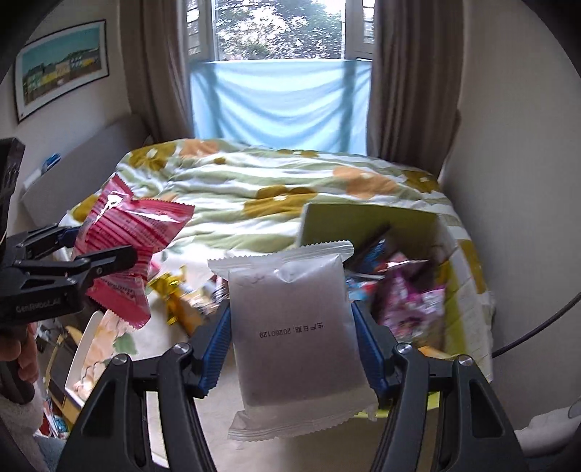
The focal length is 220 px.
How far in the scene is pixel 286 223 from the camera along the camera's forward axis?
0.806 m

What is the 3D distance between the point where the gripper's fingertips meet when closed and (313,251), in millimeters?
36

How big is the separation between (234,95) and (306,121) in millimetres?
542

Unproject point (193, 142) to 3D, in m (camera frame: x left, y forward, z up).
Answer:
(0.606, 1.211, 0.662)

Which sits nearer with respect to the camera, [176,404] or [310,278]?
[176,404]

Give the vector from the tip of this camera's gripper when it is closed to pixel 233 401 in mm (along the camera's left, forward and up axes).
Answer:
(86, 144, -197)

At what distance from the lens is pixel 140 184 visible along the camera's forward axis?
96.6 cm

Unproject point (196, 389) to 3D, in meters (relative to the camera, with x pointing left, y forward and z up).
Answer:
(0.034, 0.066, -0.053)

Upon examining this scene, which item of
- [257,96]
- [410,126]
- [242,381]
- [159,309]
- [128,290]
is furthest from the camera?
[257,96]

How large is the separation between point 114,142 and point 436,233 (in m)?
1.691

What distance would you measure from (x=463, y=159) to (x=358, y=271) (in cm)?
117.6

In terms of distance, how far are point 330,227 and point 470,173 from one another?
1.079 m

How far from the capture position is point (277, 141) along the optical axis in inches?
58.51

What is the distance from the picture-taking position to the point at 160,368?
67 mm

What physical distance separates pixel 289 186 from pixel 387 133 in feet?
2.467

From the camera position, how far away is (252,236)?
0.772m

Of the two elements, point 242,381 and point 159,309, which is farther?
point 159,309

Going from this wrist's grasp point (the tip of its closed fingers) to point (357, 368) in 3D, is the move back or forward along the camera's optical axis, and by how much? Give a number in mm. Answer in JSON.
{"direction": "back", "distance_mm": 22}

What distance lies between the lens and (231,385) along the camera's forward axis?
0.956ft

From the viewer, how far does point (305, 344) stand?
10.9 centimetres

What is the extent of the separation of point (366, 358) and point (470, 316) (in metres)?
0.261

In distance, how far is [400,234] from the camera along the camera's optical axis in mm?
390

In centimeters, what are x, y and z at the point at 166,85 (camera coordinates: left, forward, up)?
(80.0, 99.9, 105.4)

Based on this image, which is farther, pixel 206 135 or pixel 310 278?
pixel 206 135

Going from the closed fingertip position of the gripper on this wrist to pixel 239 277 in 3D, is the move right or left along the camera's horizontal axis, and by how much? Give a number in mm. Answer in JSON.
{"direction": "left", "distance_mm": 29}

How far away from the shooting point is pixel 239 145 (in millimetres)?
1288

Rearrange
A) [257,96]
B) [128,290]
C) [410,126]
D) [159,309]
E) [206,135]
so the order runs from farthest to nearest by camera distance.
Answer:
[206,135] > [257,96] > [410,126] > [159,309] > [128,290]
